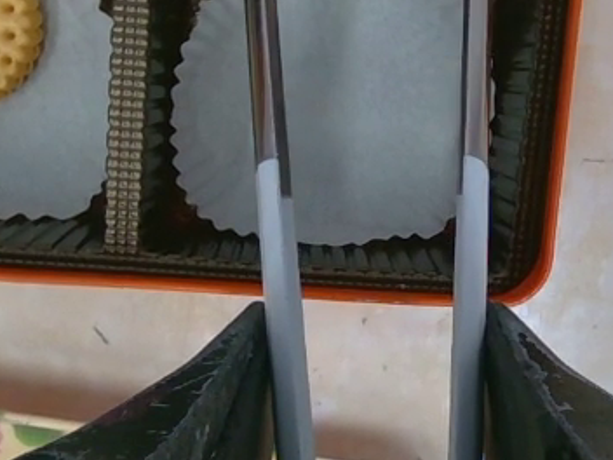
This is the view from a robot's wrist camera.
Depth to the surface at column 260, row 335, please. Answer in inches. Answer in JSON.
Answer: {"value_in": 4.9}
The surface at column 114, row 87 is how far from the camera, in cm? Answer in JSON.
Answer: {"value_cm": 18.8}
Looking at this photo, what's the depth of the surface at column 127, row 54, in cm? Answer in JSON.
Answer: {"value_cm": 18.6}
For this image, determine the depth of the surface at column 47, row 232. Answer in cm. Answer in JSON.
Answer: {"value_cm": 20.9}
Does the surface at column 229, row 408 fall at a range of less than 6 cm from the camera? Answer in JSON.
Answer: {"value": false}
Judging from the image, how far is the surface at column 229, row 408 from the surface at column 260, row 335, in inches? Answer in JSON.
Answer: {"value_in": 1.1}
